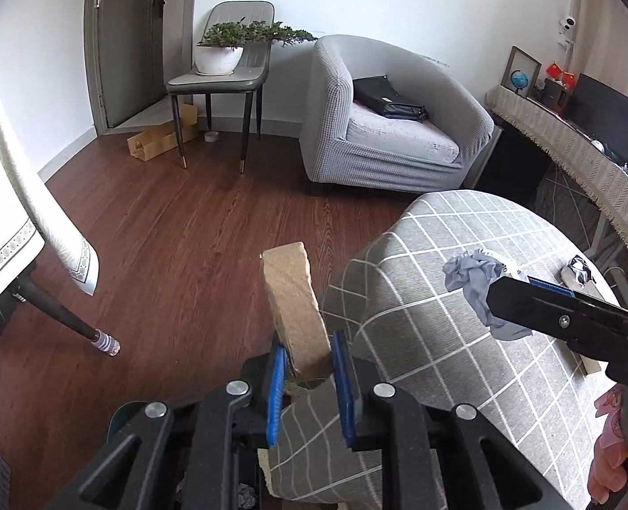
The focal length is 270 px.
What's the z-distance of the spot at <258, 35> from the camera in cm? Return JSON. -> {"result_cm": 88.1}
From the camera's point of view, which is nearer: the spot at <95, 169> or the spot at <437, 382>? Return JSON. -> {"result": "spot at <437, 382>"}
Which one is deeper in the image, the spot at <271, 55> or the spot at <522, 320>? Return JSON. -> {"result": "spot at <271, 55>"}
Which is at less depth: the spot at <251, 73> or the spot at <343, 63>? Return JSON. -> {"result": "spot at <343, 63>"}
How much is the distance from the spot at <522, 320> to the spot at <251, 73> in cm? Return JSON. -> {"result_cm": 126.8}
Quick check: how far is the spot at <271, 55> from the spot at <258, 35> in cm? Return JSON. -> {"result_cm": 25.4}
